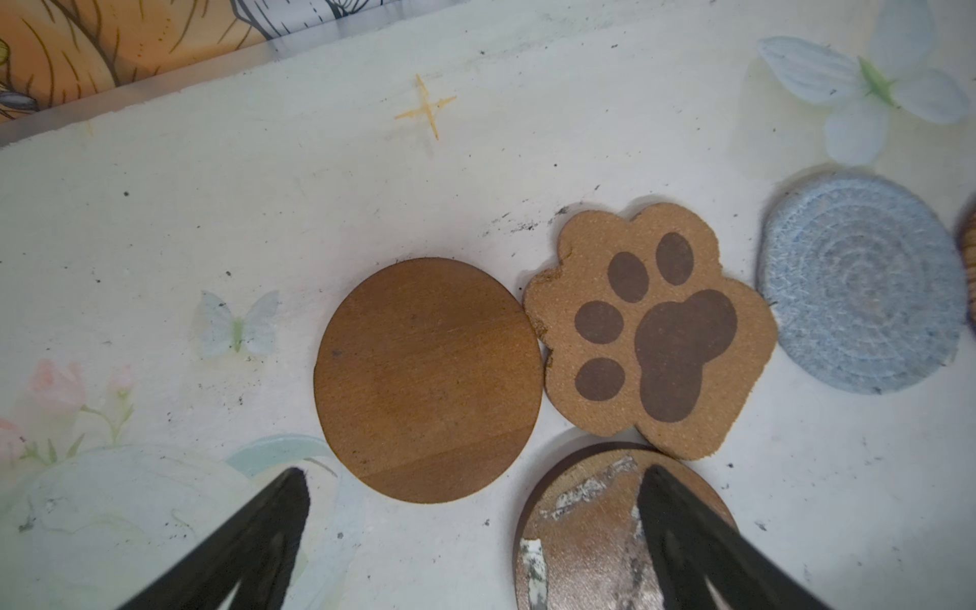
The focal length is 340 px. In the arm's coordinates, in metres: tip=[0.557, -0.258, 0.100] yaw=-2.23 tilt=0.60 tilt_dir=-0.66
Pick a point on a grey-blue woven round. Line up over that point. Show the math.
Grey-blue woven round: at (862, 276)
Spot straight below the gripper: (472, 428)
Error right in the image ≈ 0.202 m
Error up in the image ≈ 0.069 m
Image right, in the arm's axes = (cos(yaw), sin(yaw)) = (cos(-2.23), sin(-2.23)) = (-0.612, -0.790)
Image up, in the arm's axes = (-sin(yaw), cos(yaw)) = (0.790, -0.612)
Move = error right × image right + error up × image up = 0.202 × (-0.612, -0.790) + 0.069 × (0.790, -0.612) = (-0.069, -0.202) m
New position = tip + move = (0.557, -0.258) + (-0.069, -0.202) = (0.488, -0.460) m
Length of the move = √((-0.069)² + (-0.202)²) = 0.213 m
Lined up before the move (within 0.02 m)? 0.213 ≥ 0.02, so no
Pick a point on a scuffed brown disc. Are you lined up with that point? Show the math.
Scuffed brown disc: at (428, 367)
Spot straight below the gripper: (472, 428)
Error right in the image ≈ -0.021 m
Error up in the image ≈ 0.028 m
Image right, in the arm's axes = (cos(yaw), sin(yaw)) = (cos(-2.23), sin(-2.23)) = (-0.612, -0.790)
Image up, in the arm's axes = (-sin(yaw), cos(yaw)) = (0.790, -0.612)
Move = error right × image right + error up × image up = -0.021 × (-0.612, -0.790) + 0.028 × (0.790, -0.612) = (0.035, -0.001) m
New position = tip + move = (0.557, -0.258) + (0.035, -0.001) = (0.592, -0.259) m
Length of the move = √(0.035² + (-0.001)²) = 0.035 m
Lined up (within 0.02 m)? 0.035 ≥ 0.02, so no
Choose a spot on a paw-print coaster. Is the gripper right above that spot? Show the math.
Paw-print coaster: at (659, 335)
Spot straight below the gripper: (472, 428)
Error right in the image ≈ 0.094 m
Error up in the image ≈ 0.041 m
Image right, in the arm's axes = (cos(yaw), sin(yaw)) = (cos(-2.23), sin(-2.23)) = (-0.612, -0.790)
Image up, in the arm's axes = (-sin(yaw), cos(yaw)) = (0.790, -0.612)
Move = error right × image right + error up × image up = 0.094 × (-0.612, -0.790) + 0.041 × (0.790, -0.612) = (-0.025, -0.099) m
New position = tip + move = (0.557, -0.258) + (-0.025, -0.099) = (0.532, -0.357) m
Length of the move = √((-0.025)² + (-0.099)²) = 0.102 m
Lined up (within 0.02 m)? 0.102 ≥ 0.02, so no
